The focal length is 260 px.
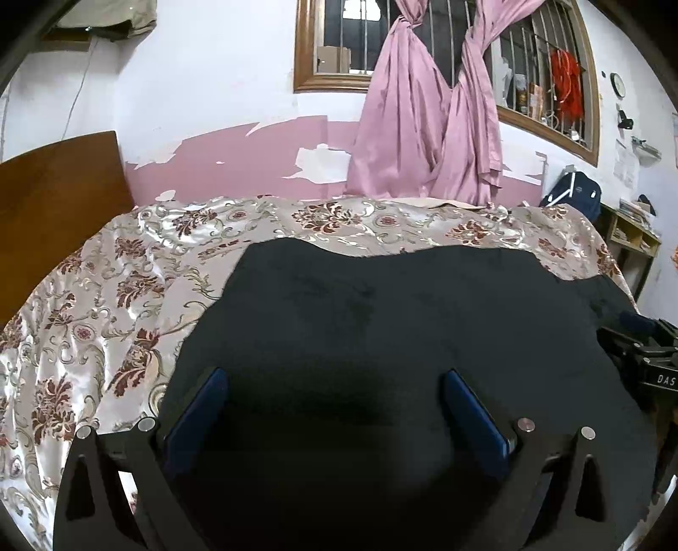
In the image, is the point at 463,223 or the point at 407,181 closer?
the point at 463,223

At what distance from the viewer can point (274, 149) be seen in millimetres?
933

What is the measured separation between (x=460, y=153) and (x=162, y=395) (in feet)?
3.792

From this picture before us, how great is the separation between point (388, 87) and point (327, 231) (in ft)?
2.215

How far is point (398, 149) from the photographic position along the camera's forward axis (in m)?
0.883

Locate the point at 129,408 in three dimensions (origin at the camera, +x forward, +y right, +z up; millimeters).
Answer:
(192, -219, -120)

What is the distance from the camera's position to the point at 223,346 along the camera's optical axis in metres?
0.141

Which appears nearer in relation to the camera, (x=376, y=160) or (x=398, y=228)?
(x=398, y=228)

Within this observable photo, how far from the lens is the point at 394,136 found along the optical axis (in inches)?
33.66

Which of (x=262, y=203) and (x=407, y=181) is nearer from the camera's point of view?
(x=262, y=203)

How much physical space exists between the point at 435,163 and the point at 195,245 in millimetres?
935

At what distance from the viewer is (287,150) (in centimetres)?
93.7

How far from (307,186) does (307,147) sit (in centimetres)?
17.0

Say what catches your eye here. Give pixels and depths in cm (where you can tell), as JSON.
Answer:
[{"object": "wooden headboard", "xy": [55, 204]}, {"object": "floral bedspread", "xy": [110, 305], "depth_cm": 44.1}, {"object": "dark garment", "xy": [382, 322]}, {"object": "knotted pink curtains", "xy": [428, 127], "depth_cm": 81.5}]

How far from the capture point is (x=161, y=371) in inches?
7.97

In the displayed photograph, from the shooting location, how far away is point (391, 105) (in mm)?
788

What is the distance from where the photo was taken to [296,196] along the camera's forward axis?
1.049 metres

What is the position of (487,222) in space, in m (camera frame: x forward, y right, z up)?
(0.790, 0.545, 0.261)
